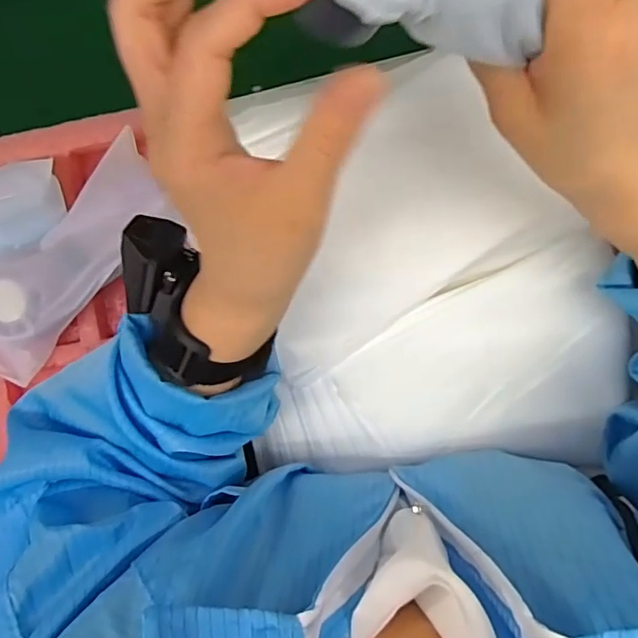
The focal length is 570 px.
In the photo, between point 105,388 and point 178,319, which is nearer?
point 178,319

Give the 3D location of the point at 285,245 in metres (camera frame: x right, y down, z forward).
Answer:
(-0.016, -0.029, 0.230)

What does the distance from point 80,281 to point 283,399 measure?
0.162 m

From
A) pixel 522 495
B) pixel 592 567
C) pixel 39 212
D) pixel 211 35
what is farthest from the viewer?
pixel 39 212

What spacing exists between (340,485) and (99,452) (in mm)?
149

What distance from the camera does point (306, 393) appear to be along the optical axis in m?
0.393

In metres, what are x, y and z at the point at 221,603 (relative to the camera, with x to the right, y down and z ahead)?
(-0.045, 0.127, 0.243)

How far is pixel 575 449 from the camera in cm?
39.4

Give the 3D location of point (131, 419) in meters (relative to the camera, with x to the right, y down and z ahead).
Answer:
(-0.107, 0.057, 0.304)

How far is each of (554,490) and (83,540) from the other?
0.789 feet

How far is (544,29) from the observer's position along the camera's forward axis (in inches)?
9.09

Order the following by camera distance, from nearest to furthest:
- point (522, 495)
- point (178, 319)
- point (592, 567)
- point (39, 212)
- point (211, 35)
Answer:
1. point (211, 35)
2. point (592, 567)
3. point (178, 319)
4. point (522, 495)
5. point (39, 212)

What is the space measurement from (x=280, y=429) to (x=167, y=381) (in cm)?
13.7

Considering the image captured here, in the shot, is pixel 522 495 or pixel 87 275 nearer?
pixel 522 495

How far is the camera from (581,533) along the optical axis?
263 millimetres

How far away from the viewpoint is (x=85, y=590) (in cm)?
24.6

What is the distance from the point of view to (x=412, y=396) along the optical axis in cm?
39.2

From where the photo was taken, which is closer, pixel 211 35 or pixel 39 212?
pixel 211 35

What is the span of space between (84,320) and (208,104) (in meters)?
0.264

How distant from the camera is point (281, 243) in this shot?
229 millimetres

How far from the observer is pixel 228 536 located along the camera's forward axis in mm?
278

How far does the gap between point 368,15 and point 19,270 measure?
0.281 meters

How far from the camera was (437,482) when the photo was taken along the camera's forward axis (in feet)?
1.128
